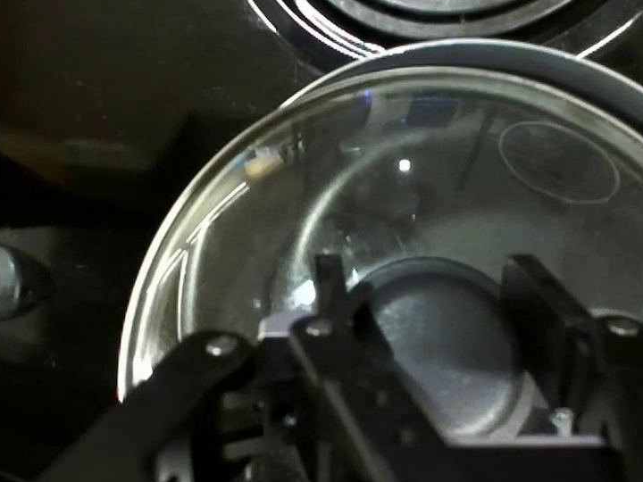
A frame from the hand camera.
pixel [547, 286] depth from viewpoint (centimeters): 14.9
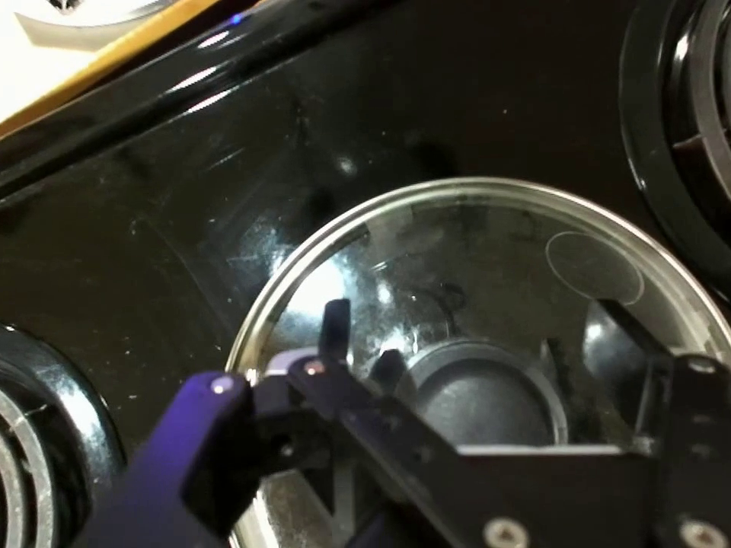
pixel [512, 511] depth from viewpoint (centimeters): 7.2
